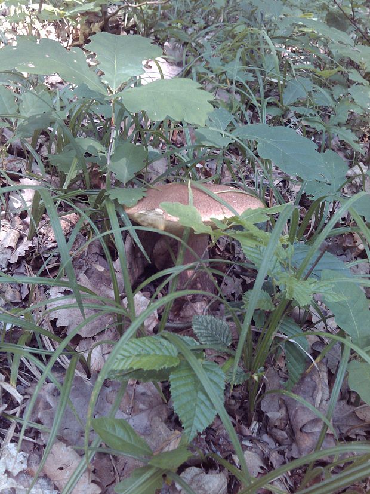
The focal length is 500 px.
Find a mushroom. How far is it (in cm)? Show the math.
Location: (205, 210)
Opposite edges: (130, 218), (264, 206)
Apparent span = √((264 − 130)² + (218 − 206)²) = 135 px
Physical span ≈ 12.9 cm
Depth = focal length × physical span ÷ apparent span = 500 × 12.9 ÷ 135 = 47.8 cm
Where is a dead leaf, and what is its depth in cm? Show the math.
Location: (305, 416)
Opposite edges: (304, 455), (320, 362)
Apparent span = √((320 − 304)² + (455 − 362)²) = 94 px
Physical span ≈ 8.7 cm
Depth = focal length × physical span ÷ apparent span = 500 × 8.7 ÷ 94 = 46.3 cm
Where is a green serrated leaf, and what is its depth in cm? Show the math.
Location: (286, 150)
Opposite edges: (239, 127), (326, 172)
Apparent span = √((326 − 239)² + (172 − 127)²) = 98 px
Physical span ≈ 9.4 cm
Depth = focal length × physical span ÷ apparent span = 500 × 9.4 ÷ 98 = 48.0 cm
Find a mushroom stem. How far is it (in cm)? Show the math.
Location: (190, 258)
Opposite edges: (193, 232), (197, 289)
Apparent span = √((197 − 193)² + (289 − 232)²) = 57 px
Physical span ≈ 6.2 cm
Depth = focal length × physical span ÷ apparent span = 500 × 6.2 ÷ 57 = 54.4 cm
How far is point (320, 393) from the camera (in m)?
0.47
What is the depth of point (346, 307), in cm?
43.7
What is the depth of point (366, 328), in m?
0.43
